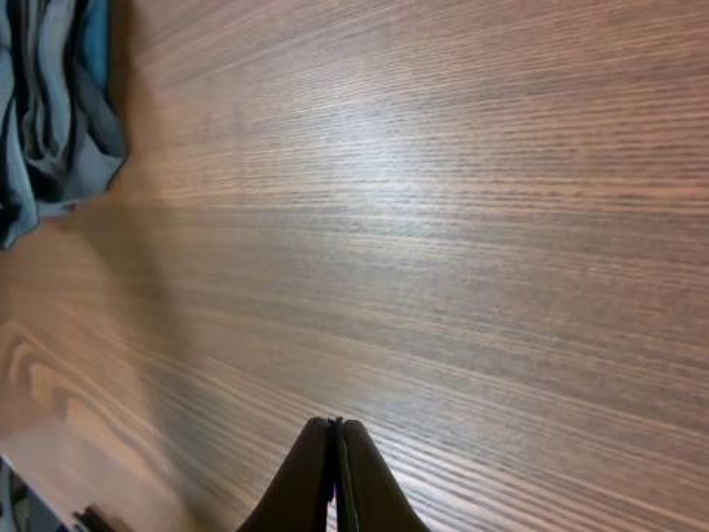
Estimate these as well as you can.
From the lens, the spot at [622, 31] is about 19.6 cm away.
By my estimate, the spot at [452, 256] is 24.7 cm from the camera.
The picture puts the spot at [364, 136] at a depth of 27.7 cm.
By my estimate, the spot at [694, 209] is 18.5 cm from the camera.
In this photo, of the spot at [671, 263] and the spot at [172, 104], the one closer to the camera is the spot at [671, 263].
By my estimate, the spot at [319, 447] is 7.6 cm from the camera.
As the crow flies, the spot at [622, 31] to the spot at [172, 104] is 33.1 cm.
